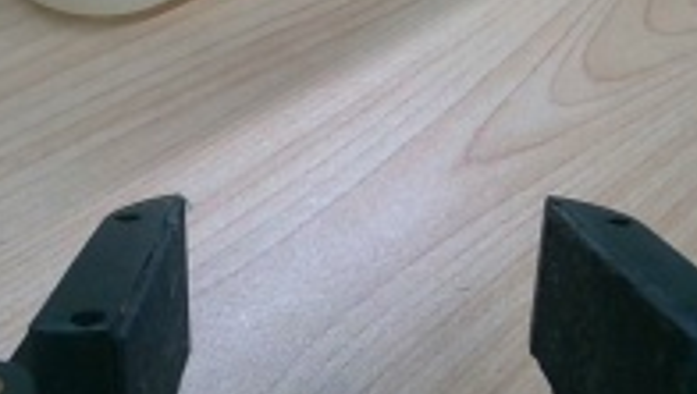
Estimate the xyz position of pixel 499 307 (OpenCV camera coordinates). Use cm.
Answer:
(2.7, 2.0, 14.4)

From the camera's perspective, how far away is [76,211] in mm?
143

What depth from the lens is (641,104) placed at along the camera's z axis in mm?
187

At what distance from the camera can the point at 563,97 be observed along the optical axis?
185 mm

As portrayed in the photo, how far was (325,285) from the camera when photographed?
14.1 centimetres

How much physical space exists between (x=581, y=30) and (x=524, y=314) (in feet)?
0.302

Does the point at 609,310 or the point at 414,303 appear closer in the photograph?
the point at 609,310

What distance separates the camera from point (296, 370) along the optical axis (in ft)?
0.423

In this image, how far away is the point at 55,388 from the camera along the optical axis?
6.9 cm

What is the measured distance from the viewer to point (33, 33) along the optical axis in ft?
0.569

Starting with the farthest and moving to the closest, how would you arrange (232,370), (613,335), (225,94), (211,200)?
1. (225,94)
2. (211,200)
3. (232,370)
4. (613,335)

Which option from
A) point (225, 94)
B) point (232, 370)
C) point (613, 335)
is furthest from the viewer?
point (225, 94)

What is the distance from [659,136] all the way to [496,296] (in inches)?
2.52

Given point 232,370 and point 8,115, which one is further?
point 8,115

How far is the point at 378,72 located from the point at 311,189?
1.61 inches

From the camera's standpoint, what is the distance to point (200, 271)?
0.139 metres

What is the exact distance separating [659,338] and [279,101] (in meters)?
0.112

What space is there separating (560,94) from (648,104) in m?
0.021

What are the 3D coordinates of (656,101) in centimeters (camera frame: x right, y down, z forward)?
(7.2, -2.3, 18.8)

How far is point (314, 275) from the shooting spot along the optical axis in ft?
0.466

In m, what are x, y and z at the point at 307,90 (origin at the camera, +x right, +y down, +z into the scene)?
(-0.010, -0.024, 0.174)

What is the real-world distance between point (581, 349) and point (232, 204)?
8.0 centimetres

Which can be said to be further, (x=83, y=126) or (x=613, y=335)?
(x=83, y=126)
